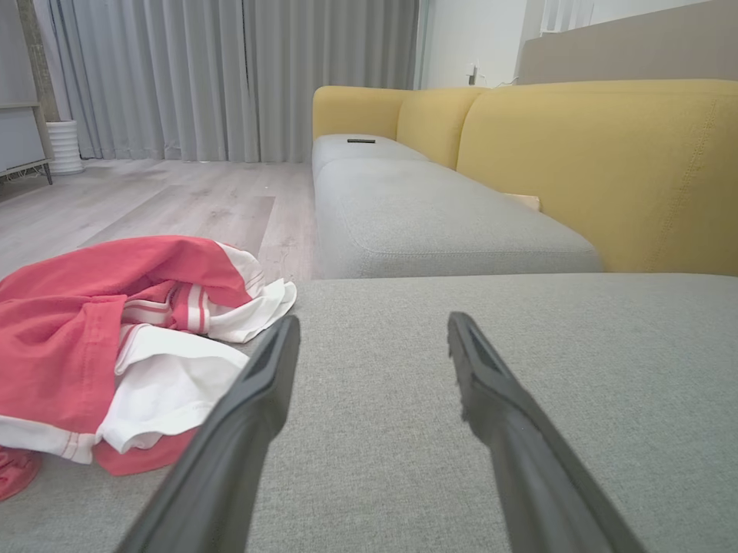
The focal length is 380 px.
The estimated depth of the spot at (100, 114) from the camera is 3.327 metres.
The segment joining the spot at (677, 242) and the garment at pixel (64, 346) has a length of 0.955 metres.
In this image, the spot at (296, 67) is behind the garment at pixel (64, 346) by roughly 3.217 metres.
The actual distance between the spot at (228, 319) and the spot at (619, 387) is close to 0.345 metres.
Of the spot at (677, 242) and the spot at (228, 319), nearest the camera position is the spot at (228, 319).
